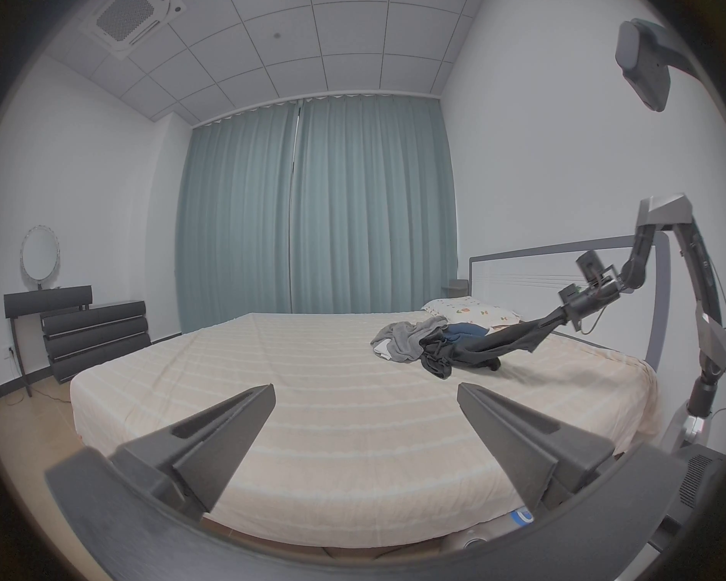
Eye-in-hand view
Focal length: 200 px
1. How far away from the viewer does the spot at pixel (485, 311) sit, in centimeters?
105.7 centimeters from the camera.
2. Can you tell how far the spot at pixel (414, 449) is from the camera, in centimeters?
Around 29.6 centimeters.
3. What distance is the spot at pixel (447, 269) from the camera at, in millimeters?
The camera is 1986 millimeters from the spot at pixel (447, 269).
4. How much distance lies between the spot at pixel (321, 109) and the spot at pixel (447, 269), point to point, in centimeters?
They're about 234.9 centimeters apart.
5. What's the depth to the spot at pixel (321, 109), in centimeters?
Estimated at 179.8 centimeters.
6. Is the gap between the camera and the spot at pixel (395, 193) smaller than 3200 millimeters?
yes
